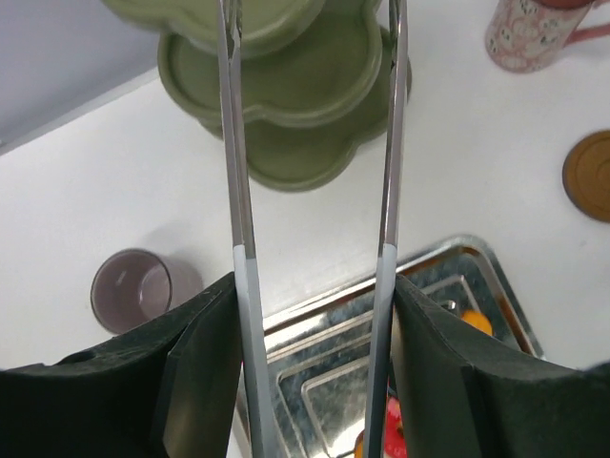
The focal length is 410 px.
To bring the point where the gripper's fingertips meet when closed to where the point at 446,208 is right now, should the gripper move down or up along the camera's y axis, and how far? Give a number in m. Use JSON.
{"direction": "up", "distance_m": 0.042}

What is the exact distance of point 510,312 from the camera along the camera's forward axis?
0.440 metres

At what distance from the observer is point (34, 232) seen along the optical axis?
562 mm

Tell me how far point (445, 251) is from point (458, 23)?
0.292 meters

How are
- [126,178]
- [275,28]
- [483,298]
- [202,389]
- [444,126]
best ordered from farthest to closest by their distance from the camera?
[126,178], [444,126], [483,298], [275,28], [202,389]

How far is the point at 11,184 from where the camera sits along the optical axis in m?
0.579

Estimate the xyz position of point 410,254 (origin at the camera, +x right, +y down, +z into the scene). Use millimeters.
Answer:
(123, 29, 473)

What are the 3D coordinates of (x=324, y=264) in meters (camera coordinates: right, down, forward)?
(0.024, 0.042, 0.490)

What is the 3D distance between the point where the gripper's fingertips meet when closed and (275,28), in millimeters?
188

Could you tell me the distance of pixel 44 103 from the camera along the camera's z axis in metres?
0.572

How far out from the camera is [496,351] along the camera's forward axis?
0.250 ft

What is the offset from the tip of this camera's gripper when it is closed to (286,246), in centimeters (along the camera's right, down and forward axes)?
(-2.7, 0.3, 35.2)

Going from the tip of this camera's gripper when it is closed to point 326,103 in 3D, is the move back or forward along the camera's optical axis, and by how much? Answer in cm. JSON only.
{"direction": "forward", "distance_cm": 22.3}

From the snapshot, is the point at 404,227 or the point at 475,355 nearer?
the point at 475,355

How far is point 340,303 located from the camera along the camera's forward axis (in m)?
0.477

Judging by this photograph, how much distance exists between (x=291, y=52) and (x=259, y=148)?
0.153m

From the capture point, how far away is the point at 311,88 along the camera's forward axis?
380 mm

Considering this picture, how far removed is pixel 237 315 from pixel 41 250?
1.760 feet

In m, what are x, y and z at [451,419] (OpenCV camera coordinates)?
(0.024, 0.031, 0.065)

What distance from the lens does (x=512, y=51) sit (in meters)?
0.453

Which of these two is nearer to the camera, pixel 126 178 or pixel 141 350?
pixel 141 350

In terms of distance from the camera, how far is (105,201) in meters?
0.552

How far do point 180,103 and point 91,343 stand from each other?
32.3 cm

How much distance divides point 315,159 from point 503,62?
0.255m

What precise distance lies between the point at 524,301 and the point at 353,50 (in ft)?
1.064

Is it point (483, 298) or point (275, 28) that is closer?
point (275, 28)

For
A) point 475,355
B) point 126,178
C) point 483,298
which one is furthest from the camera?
point 126,178
